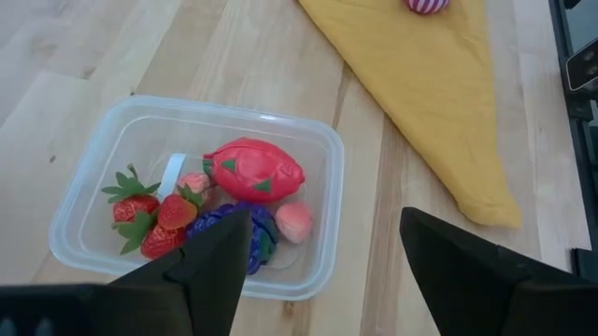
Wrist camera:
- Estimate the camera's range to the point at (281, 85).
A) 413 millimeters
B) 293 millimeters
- B
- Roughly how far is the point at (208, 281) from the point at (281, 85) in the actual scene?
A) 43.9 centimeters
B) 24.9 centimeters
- B
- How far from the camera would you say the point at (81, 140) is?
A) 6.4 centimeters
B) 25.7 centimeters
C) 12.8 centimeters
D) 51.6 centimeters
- B
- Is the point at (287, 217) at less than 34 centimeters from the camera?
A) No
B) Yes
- B
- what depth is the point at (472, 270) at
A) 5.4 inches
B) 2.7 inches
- B
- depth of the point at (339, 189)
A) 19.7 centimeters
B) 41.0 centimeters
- A
